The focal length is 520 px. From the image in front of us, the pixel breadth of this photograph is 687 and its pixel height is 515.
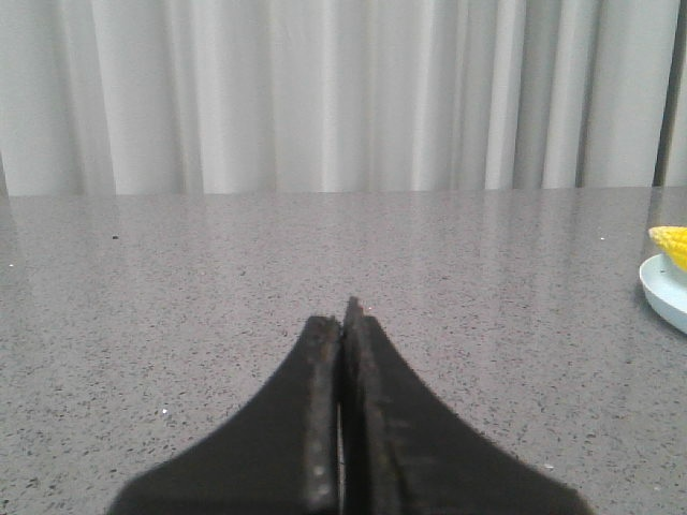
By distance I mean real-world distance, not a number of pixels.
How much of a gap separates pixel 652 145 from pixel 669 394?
58.2cm

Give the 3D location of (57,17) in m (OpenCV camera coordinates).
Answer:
(-0.392, -0.295, 0.725)

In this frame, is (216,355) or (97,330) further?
(97,330)

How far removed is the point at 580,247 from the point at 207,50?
523 mm

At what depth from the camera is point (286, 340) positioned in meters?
0.35

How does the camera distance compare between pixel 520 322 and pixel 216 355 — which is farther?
pixel 520 322

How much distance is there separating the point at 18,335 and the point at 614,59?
77.7 centimetres

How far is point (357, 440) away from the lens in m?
0.08

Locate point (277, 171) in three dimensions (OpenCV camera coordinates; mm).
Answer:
(-100, -93, 785)

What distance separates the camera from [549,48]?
0.74 metres

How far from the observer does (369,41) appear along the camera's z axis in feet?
2.39

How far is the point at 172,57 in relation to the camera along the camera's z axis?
0.74 m

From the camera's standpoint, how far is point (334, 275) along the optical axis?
1.503ft

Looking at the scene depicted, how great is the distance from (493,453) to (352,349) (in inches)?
1.63

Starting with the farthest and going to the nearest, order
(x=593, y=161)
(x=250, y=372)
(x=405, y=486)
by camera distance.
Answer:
(x=593, y=161) > (x=250, y=372) > (x=405, y=486)

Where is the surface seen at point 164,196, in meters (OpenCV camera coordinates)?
(-0.260, -0.053, 0.765)

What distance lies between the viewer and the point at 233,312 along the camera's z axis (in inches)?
15.45

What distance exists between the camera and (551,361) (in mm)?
323

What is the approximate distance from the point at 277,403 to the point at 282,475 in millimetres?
20

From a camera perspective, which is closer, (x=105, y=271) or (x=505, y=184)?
(x=105, y=271)

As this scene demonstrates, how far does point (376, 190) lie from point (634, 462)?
578mm

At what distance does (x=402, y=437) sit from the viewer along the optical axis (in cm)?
7.1

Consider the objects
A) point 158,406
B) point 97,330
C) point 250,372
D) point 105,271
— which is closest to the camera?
point 158,406
